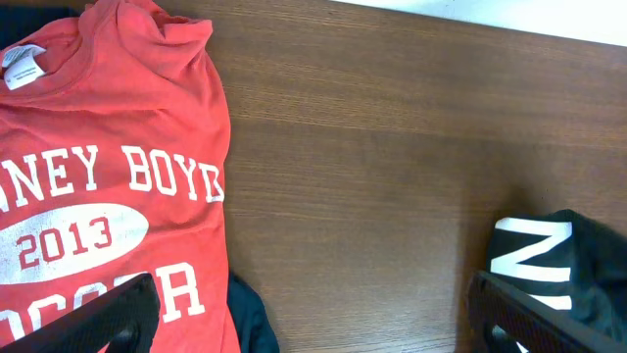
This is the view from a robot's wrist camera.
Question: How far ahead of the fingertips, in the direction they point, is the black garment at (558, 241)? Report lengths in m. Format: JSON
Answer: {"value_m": 0.200}

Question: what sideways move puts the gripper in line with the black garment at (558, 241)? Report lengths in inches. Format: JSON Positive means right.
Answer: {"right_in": 10.2}

